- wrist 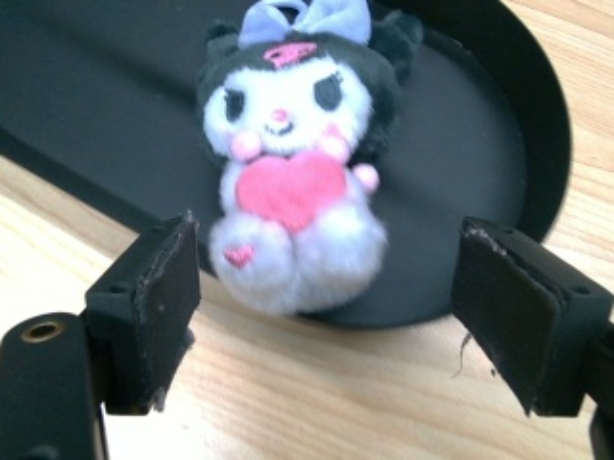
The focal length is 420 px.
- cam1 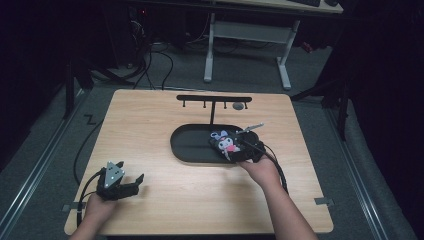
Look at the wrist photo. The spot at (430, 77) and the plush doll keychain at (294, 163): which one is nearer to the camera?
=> plush doll keychain at (294, 163)
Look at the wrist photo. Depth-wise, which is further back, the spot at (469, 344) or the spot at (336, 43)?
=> spot at (469, 344)
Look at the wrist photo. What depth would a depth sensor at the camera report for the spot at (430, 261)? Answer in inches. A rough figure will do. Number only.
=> 7
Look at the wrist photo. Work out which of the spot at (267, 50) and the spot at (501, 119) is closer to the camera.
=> spot at (267, 50)
